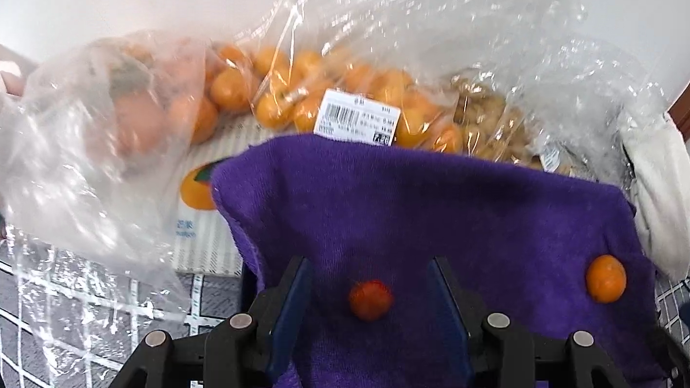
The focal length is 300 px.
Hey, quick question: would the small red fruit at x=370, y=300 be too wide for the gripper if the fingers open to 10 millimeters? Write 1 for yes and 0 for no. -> 1
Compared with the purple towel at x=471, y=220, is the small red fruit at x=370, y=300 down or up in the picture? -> down
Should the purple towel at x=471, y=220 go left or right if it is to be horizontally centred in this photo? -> left
